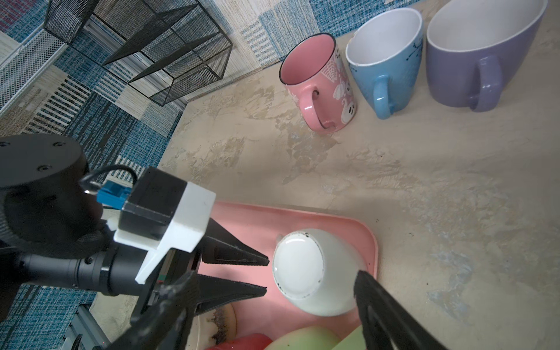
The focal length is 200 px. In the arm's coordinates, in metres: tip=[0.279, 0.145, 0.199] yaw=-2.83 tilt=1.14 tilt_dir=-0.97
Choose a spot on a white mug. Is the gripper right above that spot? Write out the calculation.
White mug: at (318, 264)
Where the gripper would land: (341, 296)
Gap right in the picture ≈ -0.008 m
Gap up in the picture ≈ 0.020 m
Picture right, in the arm's axes = (cos(yaw), sin(yaw)) = (cos(-2.83), sin(-2.83)) = (-0.952, -0.307)
Picture up, in the arm's axes = (-sin(yaw), cos(yaw)) = (0.307, -0.952)
Move = gap right · picture right + gap up · picture up = -0.008 · (-0.952, -0.307) + 0.020 · (0.307, -0.952) = (0.014, -0.017) m
New position = tip + move = (0.279, 0.145) + (0.014, -0.017) = (0.293, 0.128) m
Distance to move = √(0.014² + (-0.017)²) = 0.022 m
Lined up (within 0.02 m)? 0.022 ≥ 0.02, so no
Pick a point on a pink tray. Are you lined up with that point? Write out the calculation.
Pink tray: at (267, 315)
Where the gripper would land: (341, 296)
Gap right in the picture ≈ -0.131 m
Gap up in the picture ≈ -0.012 m
Picture right, in the arm's axes = (cos(yaw), sin(yaw)) = (cos(-2.83), sin(-2.83)) = (-0.952, -0.307)
Picture up, in the arm's axes = (-sin(yaw), cos(yaw)) = (0.307, -0.952)
Move = gap right · picture right + gap up · picture up = -0.131 · (-0.952, -0.307) + (-0.012) · (0.307, -0.952) = (0.121, 0.052) m
New position = tip + move = (0.279, 0.145) + (0.121, 0.052) = (0.400, 0.197) m
Distance to move = √(0.121² + 0.052²) = 0.132 m
Lined up (within 0.02 m)? 0.132 ≥ 0.02, so no
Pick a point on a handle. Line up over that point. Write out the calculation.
Handle: at (483, 102)
Where the gripper would land: (341, 296)
Gap right in the picture ≈ 0.163 m
Gap up in the picture ≈ 0.147 m
Picture right, in the arm's axes = (cos(yaw), sin(yaw)) = (cos(-2.83), sin(-2.83)) = (-0.952, -0.307)
Picture up, in the arm's axes = (-sin(yaw), cos(yaw)) = (0.307, -0.952)
Move = gap right · picture right + gap up · picture up = 0.163 · (-0.952, -0.307) + 0.147 · (0.307, -0.952) = (-0.110, -0.190) m
New position = tip + move = (0.279, 0.145) + (-0.110, -0.190) = (0.169, -0.045) m
Distance to move = √((-0.110)² + (-0.190)²) = 0.220 m
Lined up to begin with (within 0.02 m)? 0.220 ≥ 0.02, so no
